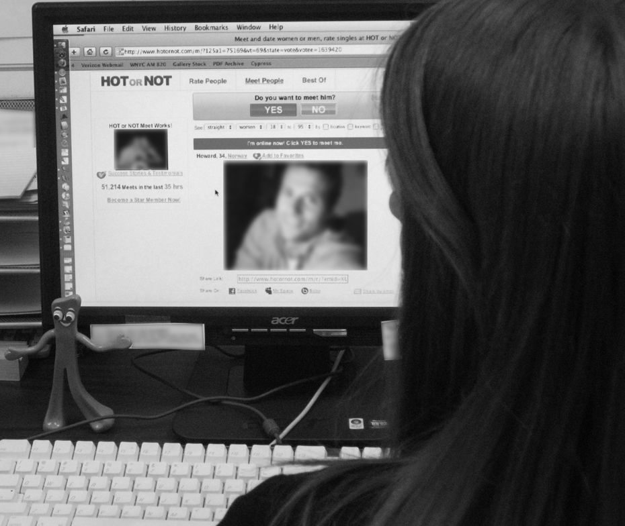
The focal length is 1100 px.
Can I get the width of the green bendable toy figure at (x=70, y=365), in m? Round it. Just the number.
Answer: 0.12
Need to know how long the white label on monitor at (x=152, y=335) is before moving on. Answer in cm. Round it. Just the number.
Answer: 11
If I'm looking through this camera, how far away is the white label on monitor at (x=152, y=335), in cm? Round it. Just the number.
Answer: 108
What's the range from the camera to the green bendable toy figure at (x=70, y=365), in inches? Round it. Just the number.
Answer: 42
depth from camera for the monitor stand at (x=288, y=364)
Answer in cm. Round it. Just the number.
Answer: 114
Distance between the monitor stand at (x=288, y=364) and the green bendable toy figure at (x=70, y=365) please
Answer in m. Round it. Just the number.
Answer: 0.22
